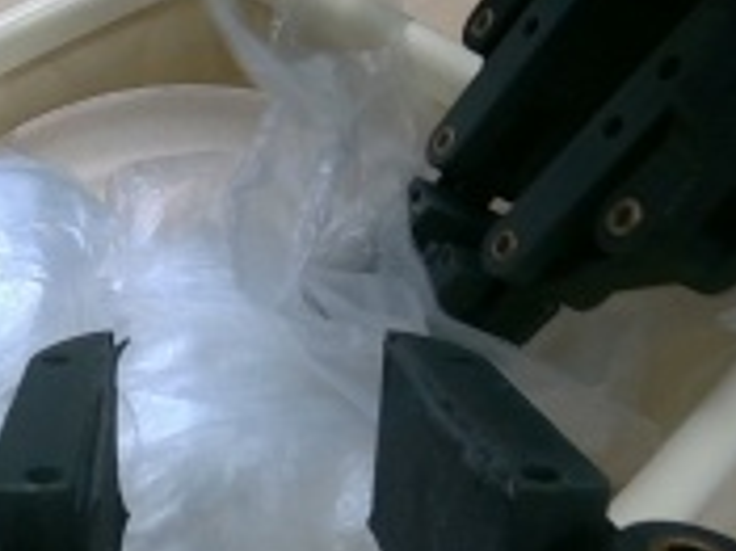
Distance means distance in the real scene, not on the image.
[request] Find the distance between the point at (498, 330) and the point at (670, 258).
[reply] 3.5 centimeters
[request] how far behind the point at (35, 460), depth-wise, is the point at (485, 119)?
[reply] 10.3 centimeters
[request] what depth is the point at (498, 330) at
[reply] 16.7 centimeters
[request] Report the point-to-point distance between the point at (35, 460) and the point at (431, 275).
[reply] 10.4 centimeters
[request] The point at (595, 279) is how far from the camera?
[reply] 15.1 centimeters
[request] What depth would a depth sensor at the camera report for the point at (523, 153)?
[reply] 17.9 centimeters
